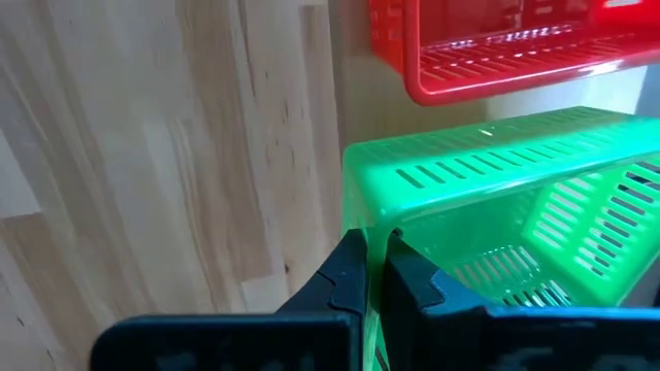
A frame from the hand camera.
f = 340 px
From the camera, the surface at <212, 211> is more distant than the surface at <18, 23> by 8.6 cm.
